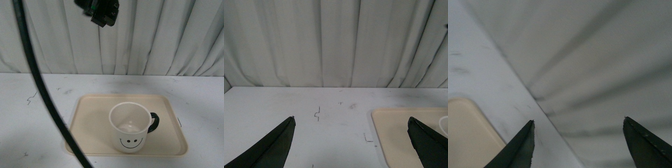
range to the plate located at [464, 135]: 0.31 meters
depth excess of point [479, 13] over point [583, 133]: 0.06 meters
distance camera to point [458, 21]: 0.40 meters
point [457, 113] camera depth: 0.31 meters
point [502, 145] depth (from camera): 0.34 meters
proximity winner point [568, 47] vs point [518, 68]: point [568, 47]
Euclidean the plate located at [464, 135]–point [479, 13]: 0.35 meters
